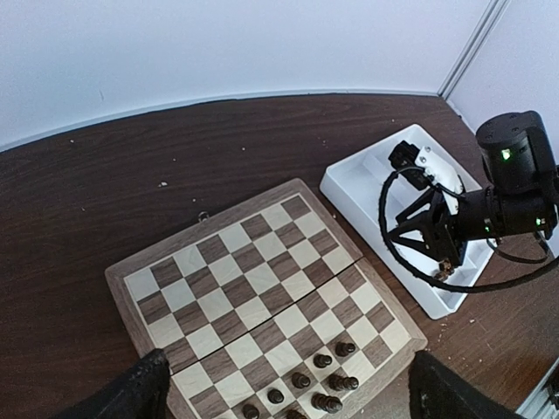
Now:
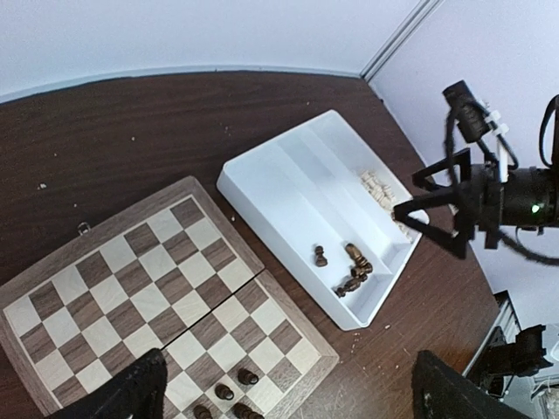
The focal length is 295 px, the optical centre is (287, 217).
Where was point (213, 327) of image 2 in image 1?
[316, 303]
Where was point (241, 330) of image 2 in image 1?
[341, 307]
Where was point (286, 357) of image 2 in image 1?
[380, 335]
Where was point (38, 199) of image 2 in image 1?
[160, 194]
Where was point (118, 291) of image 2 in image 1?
[233, 268]
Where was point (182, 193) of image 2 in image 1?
[291, 191]
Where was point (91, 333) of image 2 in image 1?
[205, 301]
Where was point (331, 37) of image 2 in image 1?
[407, 59]
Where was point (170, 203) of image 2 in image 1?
[281, 199]
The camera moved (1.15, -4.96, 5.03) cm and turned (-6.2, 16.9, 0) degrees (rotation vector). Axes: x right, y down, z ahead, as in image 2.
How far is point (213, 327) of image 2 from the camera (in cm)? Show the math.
Match in image 1: (316, 303)
Lens distortion: too large to triangulate
Depth by eye: about 27.8 cm
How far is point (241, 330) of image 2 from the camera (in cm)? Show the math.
Match in image 1: (341, 307)
Lens distortion: too large to triangulate
Depth by eye: about 29.0 cm
